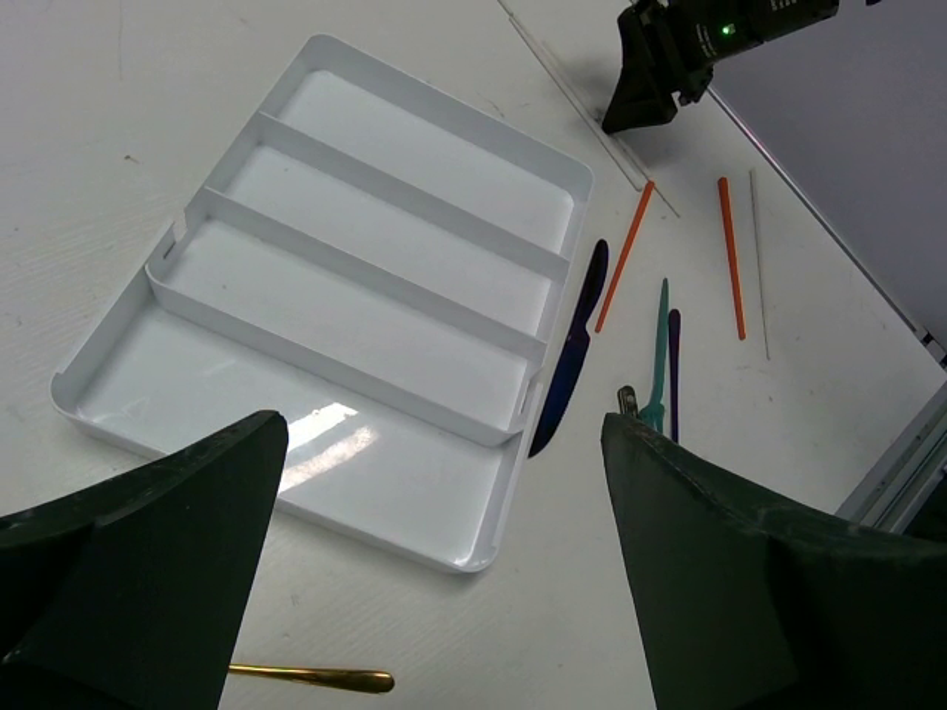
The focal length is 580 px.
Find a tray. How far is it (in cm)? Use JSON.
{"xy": [360, 281], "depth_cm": 42.9}
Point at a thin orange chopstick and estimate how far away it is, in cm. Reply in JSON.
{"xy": [648, 188], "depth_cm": 56.9}
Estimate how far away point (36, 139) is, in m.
0.40
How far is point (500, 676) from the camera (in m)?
0.36
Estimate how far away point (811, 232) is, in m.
0.62
